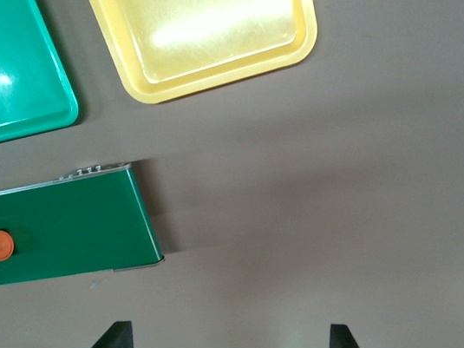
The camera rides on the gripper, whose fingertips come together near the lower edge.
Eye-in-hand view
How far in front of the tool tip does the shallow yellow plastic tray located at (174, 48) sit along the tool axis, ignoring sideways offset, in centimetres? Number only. 32.1
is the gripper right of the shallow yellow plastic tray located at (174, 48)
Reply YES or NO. YES.
